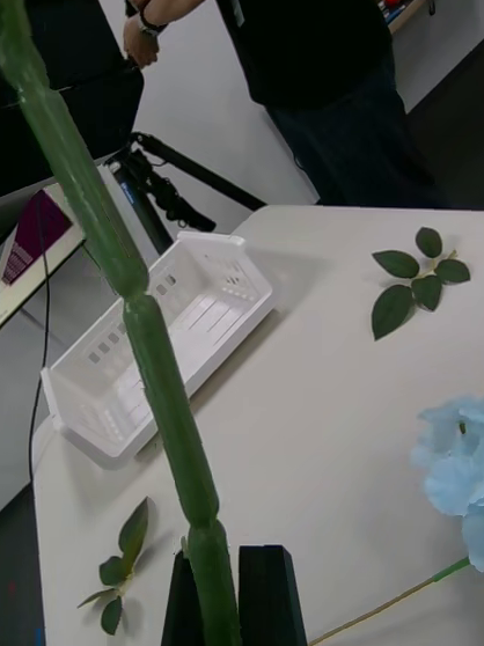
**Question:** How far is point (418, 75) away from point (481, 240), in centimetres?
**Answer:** ~258.8 cm

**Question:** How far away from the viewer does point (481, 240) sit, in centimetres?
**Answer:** I'd estimate 53.4 cm.

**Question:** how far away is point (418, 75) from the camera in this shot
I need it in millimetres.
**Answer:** Roughly 2641 mm.

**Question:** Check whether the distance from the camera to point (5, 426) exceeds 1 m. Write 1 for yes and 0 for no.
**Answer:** 1

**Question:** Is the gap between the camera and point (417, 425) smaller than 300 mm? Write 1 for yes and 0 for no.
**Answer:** 0

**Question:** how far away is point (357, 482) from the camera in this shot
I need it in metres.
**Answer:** Looks like 0.410 m.

